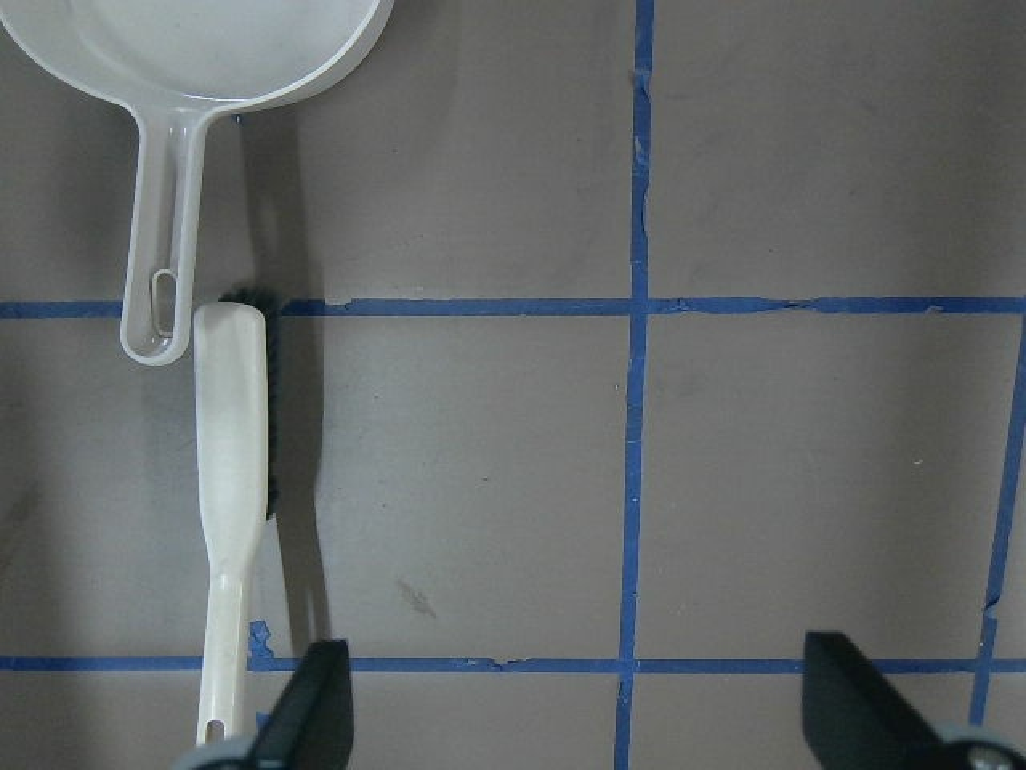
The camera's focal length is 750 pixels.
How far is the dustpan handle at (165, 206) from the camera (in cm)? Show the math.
Real size ≈ 13.0 cm
Edges: (155, 365), (172, 114)
Apparent size = √((172 − 155)² + (365 − 114)²) = 252 px
Depth = focal length × real size / apparent size = 750 × 13.0 / 252 = 38.7 cm
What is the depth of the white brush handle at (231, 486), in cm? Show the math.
Real size ≈ 23.9 cm
Edges: (230, 303), (233, 735)
Apparent size = √((233 − 230)² + (735 − 303)²) = 432 px
Depth = focal length × real size / apparent size = 750 × 23.9 / 432 = 41.5 cm
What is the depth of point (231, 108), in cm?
38.5
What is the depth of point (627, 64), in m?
0.423
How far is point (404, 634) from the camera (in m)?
0.495
